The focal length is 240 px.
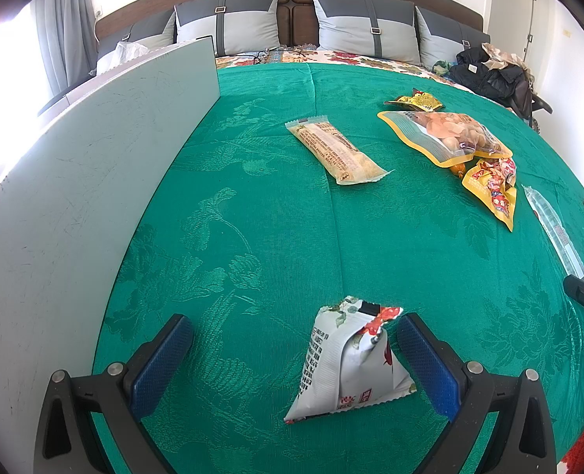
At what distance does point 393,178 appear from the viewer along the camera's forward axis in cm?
17.4

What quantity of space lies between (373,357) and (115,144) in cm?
17.7

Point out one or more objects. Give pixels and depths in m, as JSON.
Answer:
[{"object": "white pouch", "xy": [349, 361], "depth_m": 0.072}]

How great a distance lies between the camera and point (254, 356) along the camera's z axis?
10.0 cm

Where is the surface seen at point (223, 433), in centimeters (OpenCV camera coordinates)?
(-3.0, 8.5, 7.6)

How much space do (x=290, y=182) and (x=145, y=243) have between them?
4.31 inches

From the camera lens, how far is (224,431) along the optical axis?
0.251 ft

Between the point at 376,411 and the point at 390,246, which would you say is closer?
the point at 376,411

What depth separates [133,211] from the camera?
0.143 metres

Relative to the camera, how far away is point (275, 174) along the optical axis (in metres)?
0.177

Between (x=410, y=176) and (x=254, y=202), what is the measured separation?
12.6 centimetres

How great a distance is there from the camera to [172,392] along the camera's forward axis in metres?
0.086

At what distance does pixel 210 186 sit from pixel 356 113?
0.626 feet

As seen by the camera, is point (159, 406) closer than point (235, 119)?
Yes

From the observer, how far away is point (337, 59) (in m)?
0.760

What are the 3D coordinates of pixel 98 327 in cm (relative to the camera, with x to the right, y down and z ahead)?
(-11.4, 5.2, 10.0)

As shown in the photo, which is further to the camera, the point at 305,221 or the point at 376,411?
the point at 305,221

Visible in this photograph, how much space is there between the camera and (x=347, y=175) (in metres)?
0.157
